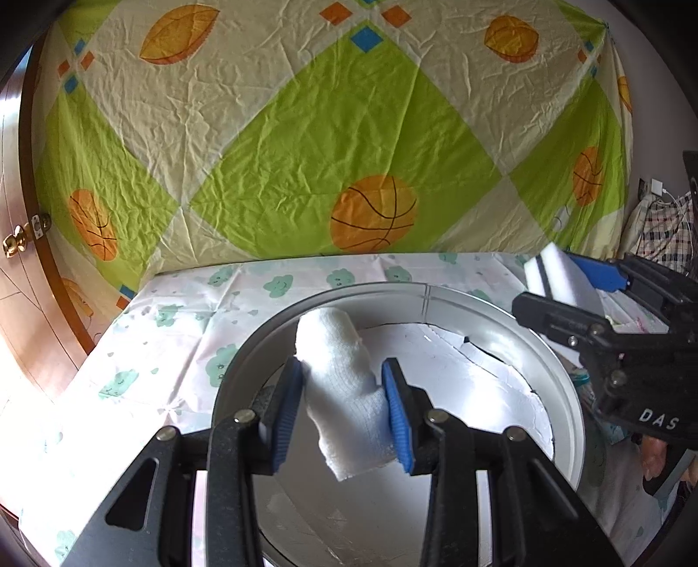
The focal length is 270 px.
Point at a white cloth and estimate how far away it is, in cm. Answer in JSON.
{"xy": [345, 402], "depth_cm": 10.0}
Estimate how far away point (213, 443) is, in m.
0.063
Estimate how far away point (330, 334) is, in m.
0.121
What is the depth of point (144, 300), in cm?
38.3
